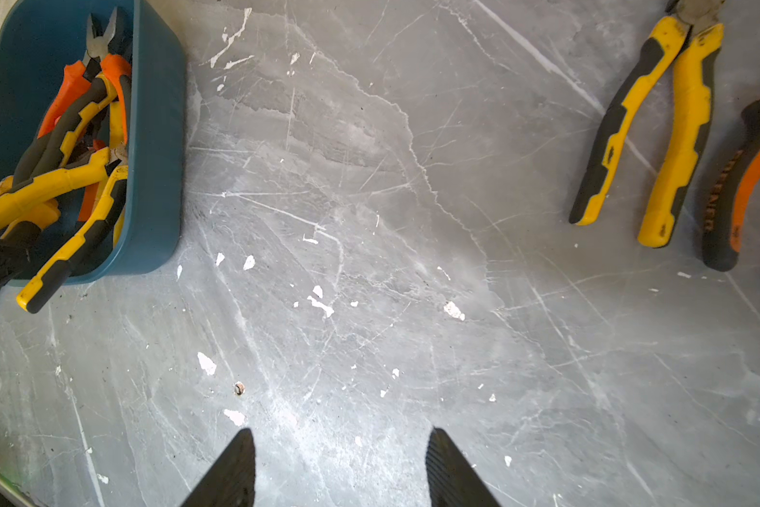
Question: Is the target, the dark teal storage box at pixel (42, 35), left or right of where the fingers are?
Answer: Left.

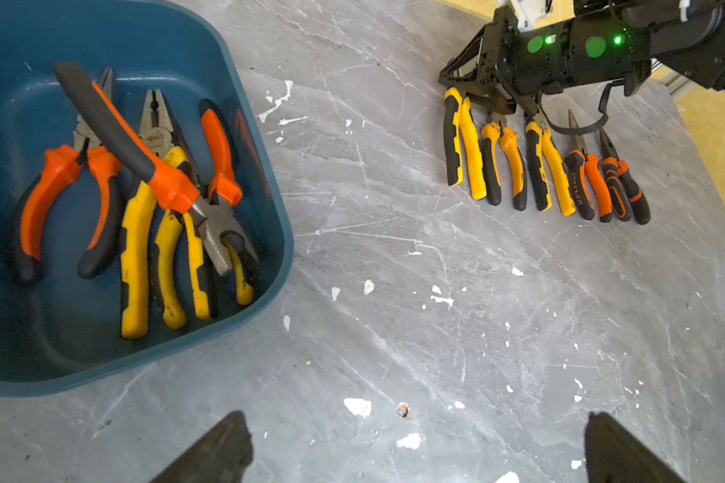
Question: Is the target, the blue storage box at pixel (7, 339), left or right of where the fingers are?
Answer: Left.

